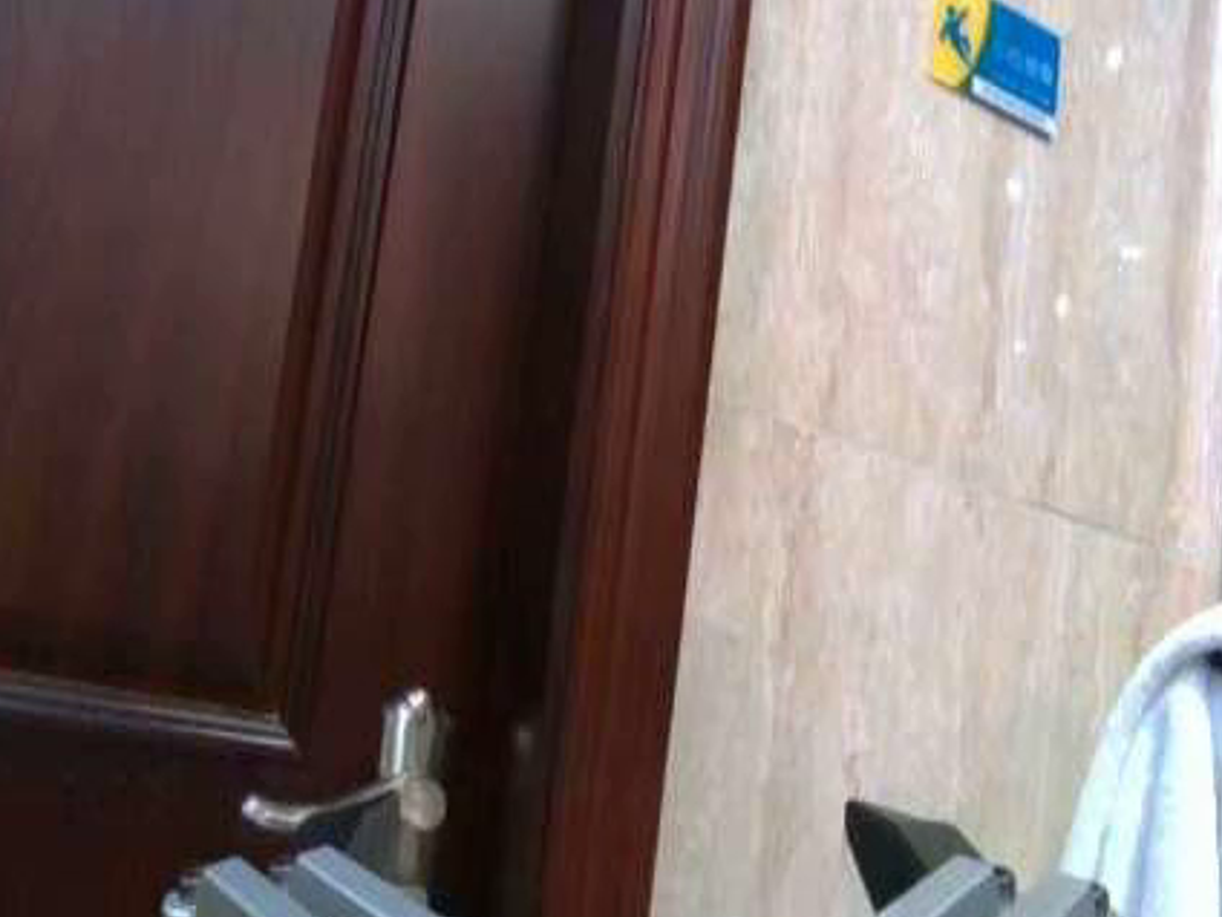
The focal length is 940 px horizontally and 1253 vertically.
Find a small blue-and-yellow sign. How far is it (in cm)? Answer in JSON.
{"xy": [998, 56], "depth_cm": 68.0}
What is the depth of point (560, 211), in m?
0.629
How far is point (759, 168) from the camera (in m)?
0.602
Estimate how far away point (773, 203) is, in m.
0.605
